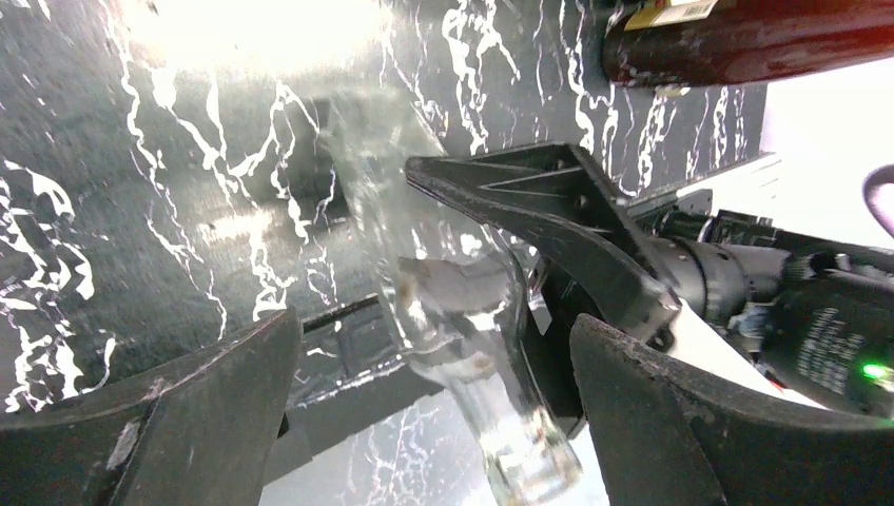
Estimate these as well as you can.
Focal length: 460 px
Question: Along the direction of approach, how far does the wine bottle at 708,42 lie ahead of the tips? I need it in centimetres. Return JSON.
Answer: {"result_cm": 30.4}

Question: The wine bottle at 708,42 is to the right of the end effector, true? Return JSON.
Answer: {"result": true}

